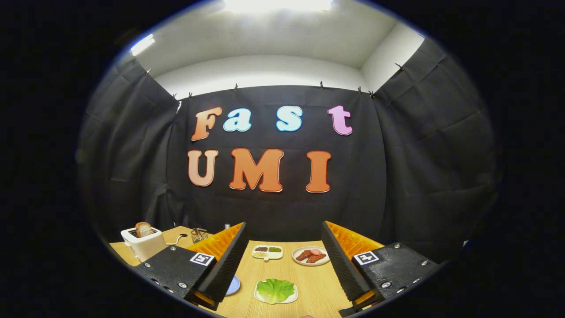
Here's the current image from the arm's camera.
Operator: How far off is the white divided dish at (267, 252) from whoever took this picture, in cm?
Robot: I'd estimate 62.9 centimetres.
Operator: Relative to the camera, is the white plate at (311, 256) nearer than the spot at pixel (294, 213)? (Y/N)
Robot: Y.
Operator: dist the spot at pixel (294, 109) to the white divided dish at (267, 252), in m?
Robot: About 1.153 metres apart.
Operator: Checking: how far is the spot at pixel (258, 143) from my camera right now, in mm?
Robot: Roughly 1042 millimetres.
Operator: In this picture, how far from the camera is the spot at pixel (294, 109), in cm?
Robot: It's 109.6 centimetres away.
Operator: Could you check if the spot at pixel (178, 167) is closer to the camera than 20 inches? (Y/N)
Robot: N.
